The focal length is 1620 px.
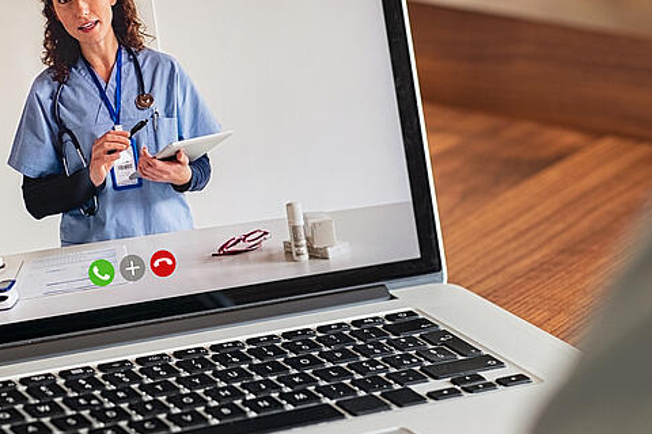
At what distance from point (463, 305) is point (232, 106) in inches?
7.4

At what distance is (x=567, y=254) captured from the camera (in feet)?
3.76

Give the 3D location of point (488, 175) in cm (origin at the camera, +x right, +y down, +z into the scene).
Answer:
(13, -3, 131)

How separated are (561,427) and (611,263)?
2.21 ft

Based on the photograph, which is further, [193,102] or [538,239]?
[538,239]

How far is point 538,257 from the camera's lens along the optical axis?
1136mm

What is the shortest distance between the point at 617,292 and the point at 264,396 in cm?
42

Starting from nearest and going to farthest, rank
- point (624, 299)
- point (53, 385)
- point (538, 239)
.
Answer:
point (624, 299) → point (53, 385) → point (538, 239)

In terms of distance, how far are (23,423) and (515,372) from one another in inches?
10.9

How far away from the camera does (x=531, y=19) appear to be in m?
1.48

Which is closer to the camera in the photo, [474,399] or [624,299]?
[624,299]

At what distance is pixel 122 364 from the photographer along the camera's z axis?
2.90ft

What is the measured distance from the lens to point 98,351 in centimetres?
90

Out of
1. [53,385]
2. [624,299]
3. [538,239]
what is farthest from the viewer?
[538,239]

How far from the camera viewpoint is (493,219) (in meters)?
1.21

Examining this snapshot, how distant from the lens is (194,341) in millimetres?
922

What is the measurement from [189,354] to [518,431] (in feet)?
0.62

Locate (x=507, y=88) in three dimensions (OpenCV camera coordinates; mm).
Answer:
(164, -117, 1484)

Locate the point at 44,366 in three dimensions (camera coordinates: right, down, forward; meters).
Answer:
(-0.15, 0.08, 0.88)

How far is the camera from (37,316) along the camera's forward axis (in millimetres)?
910

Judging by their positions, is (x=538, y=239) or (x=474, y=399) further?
(x=538, y=239)

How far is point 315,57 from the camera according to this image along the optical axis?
3.38 ft

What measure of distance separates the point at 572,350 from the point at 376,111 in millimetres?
202
